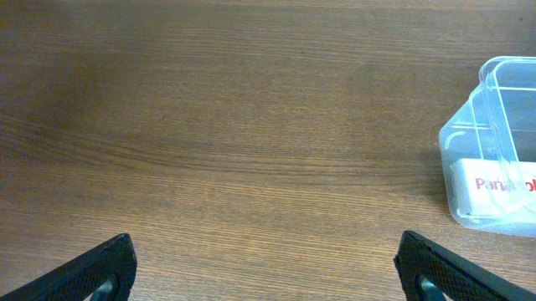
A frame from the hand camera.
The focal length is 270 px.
hand lateral shift for the container at (488, 183): Right 204 millimetres
forward gap from the gripper tips along the tool axis to the container at (488, 183): 140 millimetres
